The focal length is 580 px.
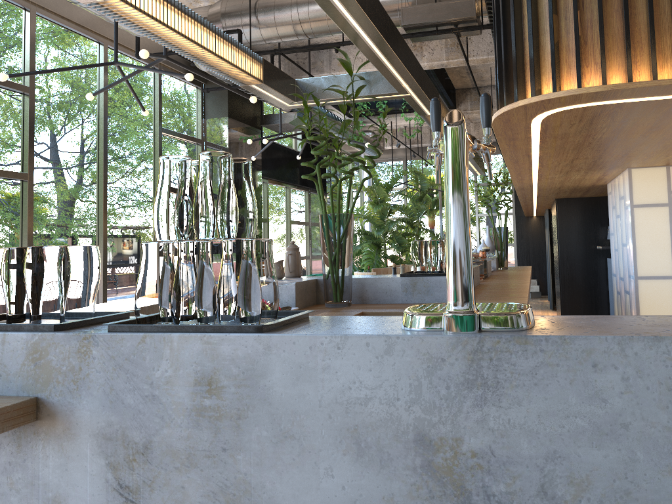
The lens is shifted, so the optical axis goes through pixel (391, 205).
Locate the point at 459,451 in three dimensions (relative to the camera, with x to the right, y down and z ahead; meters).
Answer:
(0.13, 0.48, 1.15)

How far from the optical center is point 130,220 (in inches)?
268

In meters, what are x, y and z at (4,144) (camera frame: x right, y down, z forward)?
(-3.47, -0.55, 5.23)

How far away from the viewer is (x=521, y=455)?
3.67 feet

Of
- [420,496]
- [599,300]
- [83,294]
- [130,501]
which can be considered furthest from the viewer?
[599,300]

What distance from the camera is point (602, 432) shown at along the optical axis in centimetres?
109

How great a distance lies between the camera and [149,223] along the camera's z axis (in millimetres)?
7138

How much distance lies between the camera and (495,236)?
23.2ft

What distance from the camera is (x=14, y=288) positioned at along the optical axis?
152 centimetres

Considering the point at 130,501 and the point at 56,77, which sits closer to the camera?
the point at 130,501

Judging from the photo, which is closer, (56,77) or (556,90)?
(556,90)

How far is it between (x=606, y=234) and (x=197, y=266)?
824cm

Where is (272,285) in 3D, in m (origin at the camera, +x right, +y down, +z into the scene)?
(-0.30, 0.20, 1.46)

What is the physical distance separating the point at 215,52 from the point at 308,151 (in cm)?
922

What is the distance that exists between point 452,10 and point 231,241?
4240 mm

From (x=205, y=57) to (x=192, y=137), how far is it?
5557mm

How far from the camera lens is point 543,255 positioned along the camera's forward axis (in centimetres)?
1484

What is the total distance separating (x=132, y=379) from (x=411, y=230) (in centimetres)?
1140

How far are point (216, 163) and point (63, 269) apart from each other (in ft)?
1.64

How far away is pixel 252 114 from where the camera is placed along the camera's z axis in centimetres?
899

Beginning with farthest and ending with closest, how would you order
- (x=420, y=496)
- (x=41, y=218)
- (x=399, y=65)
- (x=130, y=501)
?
(x=41, y=218) > (x=399, y=65) > (x=130, y=501) > (x=420, y=496)

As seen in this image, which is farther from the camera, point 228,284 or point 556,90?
point 556,90

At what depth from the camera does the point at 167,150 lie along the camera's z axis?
297 inches
